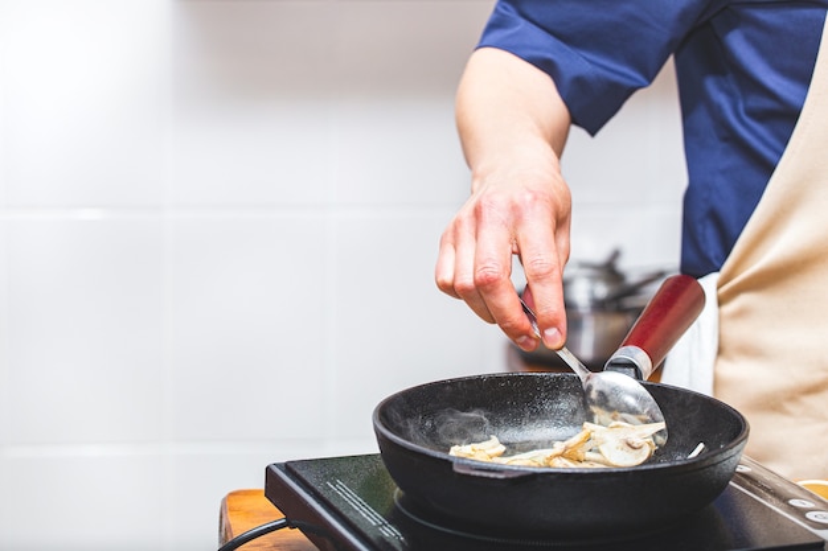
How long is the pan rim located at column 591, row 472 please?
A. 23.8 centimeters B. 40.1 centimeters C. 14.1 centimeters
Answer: A
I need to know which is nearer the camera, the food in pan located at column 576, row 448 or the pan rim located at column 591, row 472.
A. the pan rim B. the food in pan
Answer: A
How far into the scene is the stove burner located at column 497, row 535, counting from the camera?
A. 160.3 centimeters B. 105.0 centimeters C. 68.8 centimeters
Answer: B
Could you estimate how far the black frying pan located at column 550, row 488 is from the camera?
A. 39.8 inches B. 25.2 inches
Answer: A
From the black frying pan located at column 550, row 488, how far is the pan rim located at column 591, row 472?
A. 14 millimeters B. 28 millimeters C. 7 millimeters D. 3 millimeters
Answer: B
